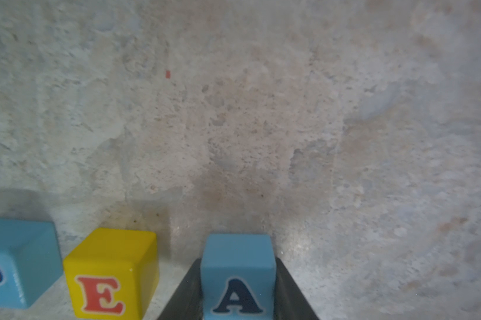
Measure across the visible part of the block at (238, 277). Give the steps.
Real size ≈ 2.8 cm
Opposite edges: (200, 277), (276, 277)
Size in pixels = 276 - 200 = 76 px
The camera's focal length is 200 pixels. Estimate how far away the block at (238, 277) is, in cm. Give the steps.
Depth = focal length * real size / size in pixels = 200 * 2.8 / 76 = 7.4 cm
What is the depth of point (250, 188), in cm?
8.3
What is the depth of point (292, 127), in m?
0.076
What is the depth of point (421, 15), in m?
0.064
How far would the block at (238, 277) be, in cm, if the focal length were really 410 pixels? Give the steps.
Depth = focal length * real size / size in pixels = 410 * 2.8 / 76 = 15.1 cm
